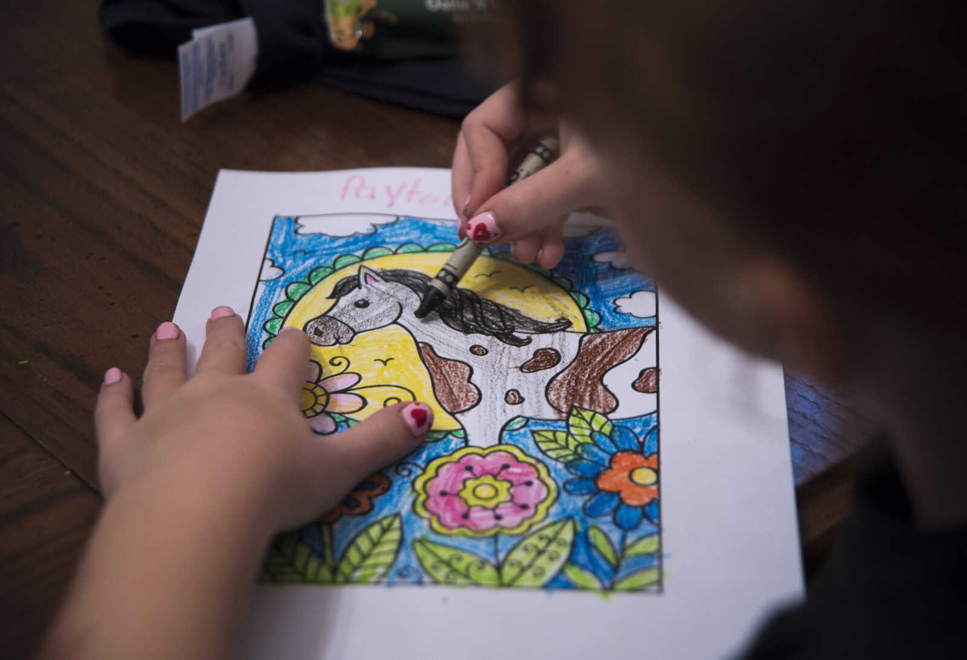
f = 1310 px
Operator: What's the camera's distance to the white paper slip @ column 217, row 64? Roughly is fine.
Robot: Seen from the camera, the white paper slip @ column 217, row 64 lies at a depth of 564 mm.
Operator: Which of these is closer to the viewer: the spot at column 415, row 306 or the spot at column 961, row 373?
Robot: Of the two, the spot at column 415, row 306 and the spot at column 961, row 373, the one nearest the camera is the spot at column 961, row 373.
Operator: How far off is the spot at column 759, row 29 from whoever took this picture? Roughly is fine.
Robot: Seen from the camera, the spot at column 759, row 29 lies at a depth of 307 mm.
Operator: How far back from the lens is the spot at column 188, row 198? Roughly is fine.
Robot: In this image, the depth of the spot at column 188, row 198 is roughly 523 mm.
